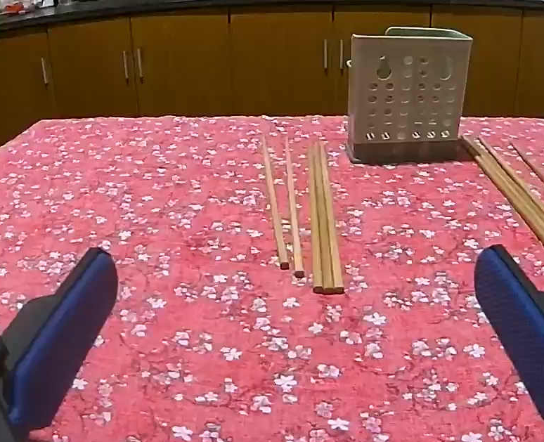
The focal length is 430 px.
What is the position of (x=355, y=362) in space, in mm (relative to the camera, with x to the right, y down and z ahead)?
(47, 84, 241)

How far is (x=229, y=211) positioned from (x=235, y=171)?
0.083 meters

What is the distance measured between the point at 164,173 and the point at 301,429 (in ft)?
1.073

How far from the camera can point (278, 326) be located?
26.9cm

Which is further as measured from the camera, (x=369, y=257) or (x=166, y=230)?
(x=166, y=230)

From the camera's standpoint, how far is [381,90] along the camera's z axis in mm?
424

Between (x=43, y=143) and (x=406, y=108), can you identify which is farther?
(x=43, y=143)

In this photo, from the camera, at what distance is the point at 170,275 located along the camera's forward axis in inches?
12.35

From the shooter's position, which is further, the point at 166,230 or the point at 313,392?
the point at 166,230

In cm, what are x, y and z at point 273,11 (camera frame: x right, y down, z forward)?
(-0.2, -73.0, 139.1)

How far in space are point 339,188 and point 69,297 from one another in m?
0.354

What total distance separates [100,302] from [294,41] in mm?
1501

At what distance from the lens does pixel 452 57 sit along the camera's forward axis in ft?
1.319

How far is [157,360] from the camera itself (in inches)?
9.64

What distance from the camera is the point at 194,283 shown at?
0.307 meters

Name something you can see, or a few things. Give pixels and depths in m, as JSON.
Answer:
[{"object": "beige perforated utensil holder", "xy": [409, 96], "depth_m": 0.428}, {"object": "red floral cloth", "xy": [173, 237], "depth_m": 0.357}, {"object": "dark kitchen counter", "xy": [131, 1], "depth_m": 1.465}]

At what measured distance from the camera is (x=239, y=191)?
423mm

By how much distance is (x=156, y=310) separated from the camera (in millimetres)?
281
